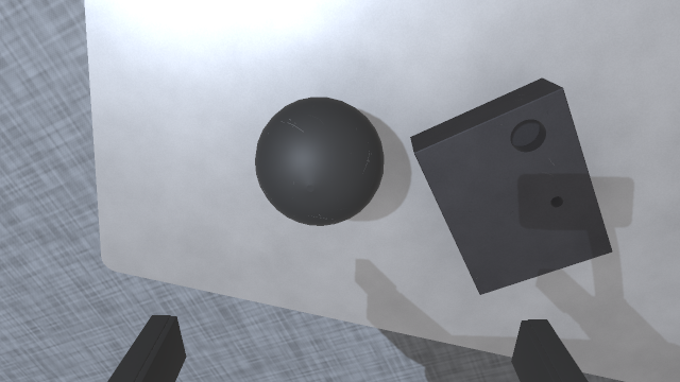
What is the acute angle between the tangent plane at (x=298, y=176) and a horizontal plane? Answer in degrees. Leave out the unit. 12
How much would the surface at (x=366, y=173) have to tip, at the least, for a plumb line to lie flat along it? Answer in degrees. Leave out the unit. 41
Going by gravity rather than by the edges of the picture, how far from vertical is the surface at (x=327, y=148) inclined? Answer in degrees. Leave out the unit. 54
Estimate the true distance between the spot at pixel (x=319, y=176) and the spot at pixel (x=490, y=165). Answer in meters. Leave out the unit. 0.09
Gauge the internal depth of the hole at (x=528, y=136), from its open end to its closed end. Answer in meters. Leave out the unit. 0.01
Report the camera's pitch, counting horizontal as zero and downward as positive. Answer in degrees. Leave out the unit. 65
